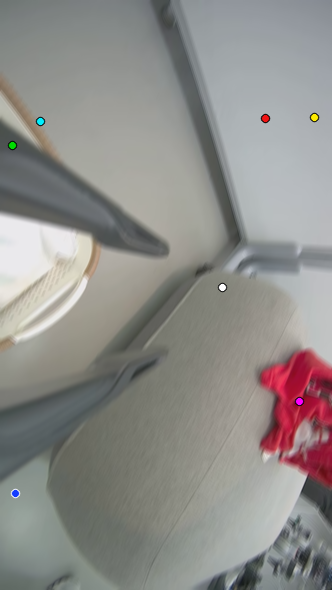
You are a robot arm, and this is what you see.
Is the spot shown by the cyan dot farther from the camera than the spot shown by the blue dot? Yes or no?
No.
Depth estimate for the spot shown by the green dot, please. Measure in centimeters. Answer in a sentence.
The distance from the camera to the spot shown by the green dot comes out to 4.6 cm.
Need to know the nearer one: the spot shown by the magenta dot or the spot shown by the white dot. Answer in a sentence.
Between the spot shown by the magenta dot and the spot shown by the white dot, the lens is nearest to the spot shown by the magenta dot.
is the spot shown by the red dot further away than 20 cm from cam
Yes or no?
Yes.
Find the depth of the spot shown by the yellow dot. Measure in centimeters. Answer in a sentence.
The distance from the camera to the spot shown by the yellow dot comes out to 40.1 cm.
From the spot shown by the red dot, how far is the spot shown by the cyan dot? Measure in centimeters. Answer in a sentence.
The distance separating the spot shown by the red dot and the spot shown by the cyan dot is roughly 43.0 cm.
